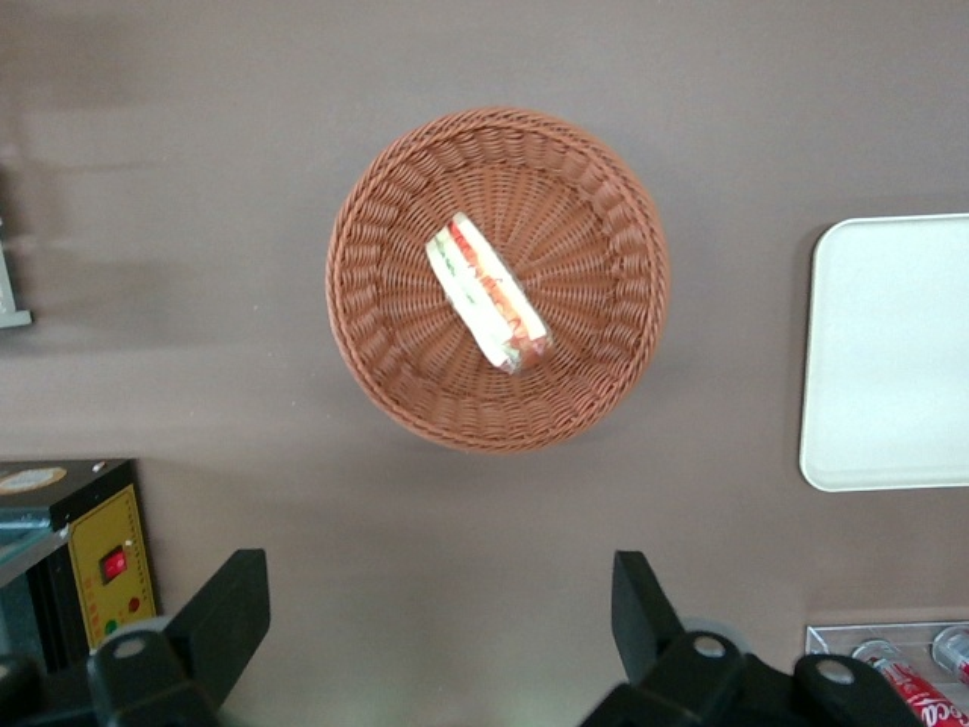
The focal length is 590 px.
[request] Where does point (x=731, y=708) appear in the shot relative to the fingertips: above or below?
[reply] below
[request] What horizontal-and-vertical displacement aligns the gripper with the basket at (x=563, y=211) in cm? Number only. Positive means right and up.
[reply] (8, 13)
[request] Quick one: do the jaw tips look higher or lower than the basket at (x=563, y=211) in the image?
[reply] lower
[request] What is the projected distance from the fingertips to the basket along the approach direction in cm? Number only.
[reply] 39
